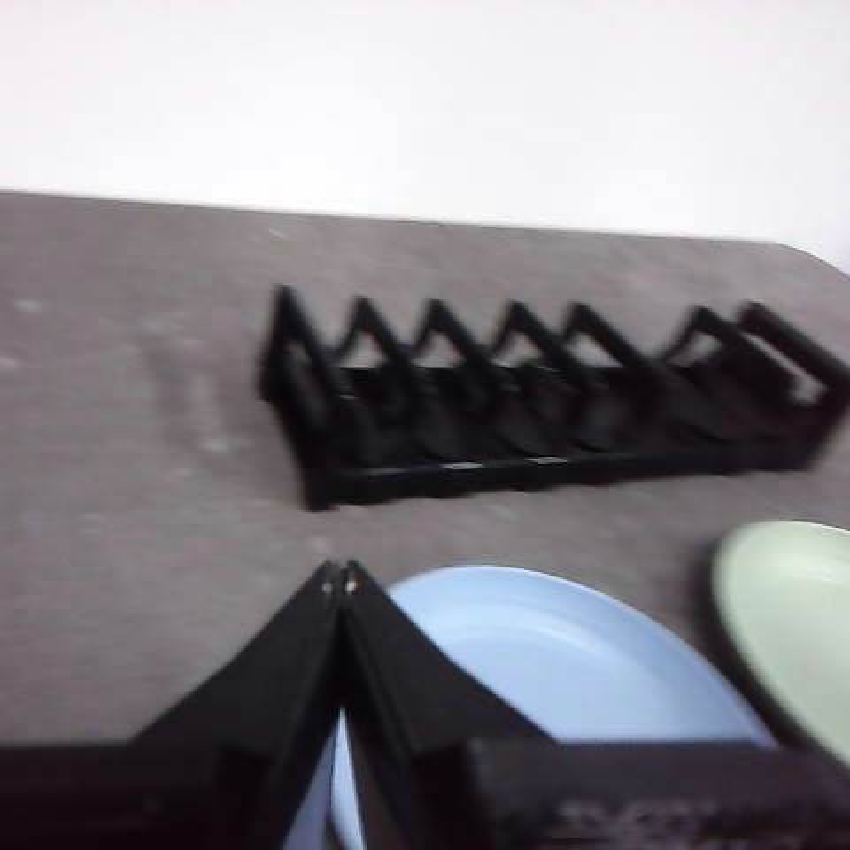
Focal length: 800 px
Looking through the wrist camera, the vertical separation between the gripper's forward line and the blue plate seen at (595, 672) is seventeen centimetres down.
For the fingertips to be even with the green plate seen at (804, 588), the arm must advance thirty centimetres.
Measured along the approach axis, the fingertips are short of the blue plate seen at (595, 672) by twenty centimetres.
